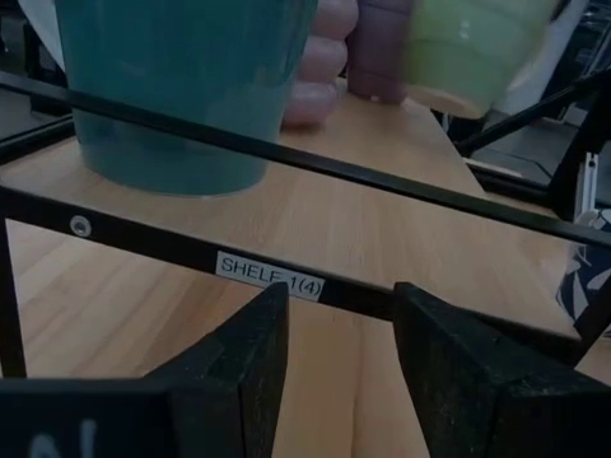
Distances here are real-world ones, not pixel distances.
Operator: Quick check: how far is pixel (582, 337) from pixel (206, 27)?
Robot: 15.0 cm
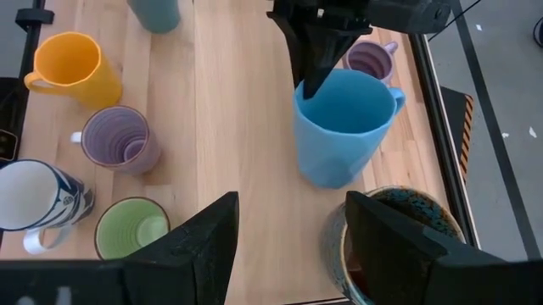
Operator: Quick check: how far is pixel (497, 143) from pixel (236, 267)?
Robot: 179.0 cm
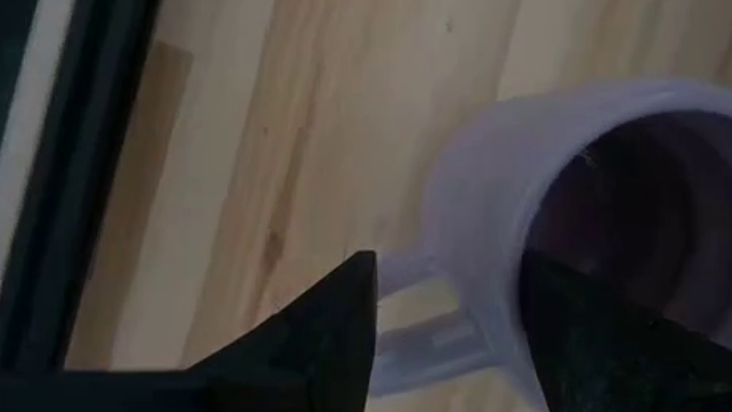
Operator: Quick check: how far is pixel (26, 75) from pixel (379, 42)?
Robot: 12.2 cm
